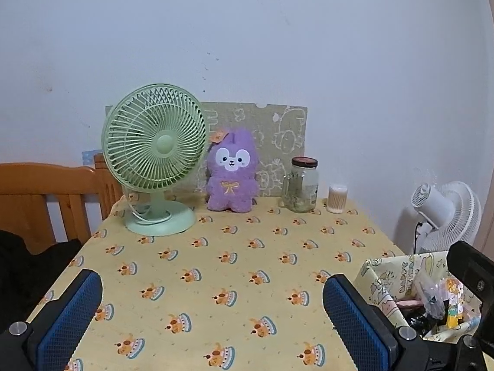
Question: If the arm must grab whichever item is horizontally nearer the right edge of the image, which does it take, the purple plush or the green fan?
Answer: the purple plush

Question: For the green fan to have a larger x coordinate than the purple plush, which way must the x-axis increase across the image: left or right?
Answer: left

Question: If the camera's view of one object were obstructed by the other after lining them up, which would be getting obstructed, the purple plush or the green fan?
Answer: the purple plush

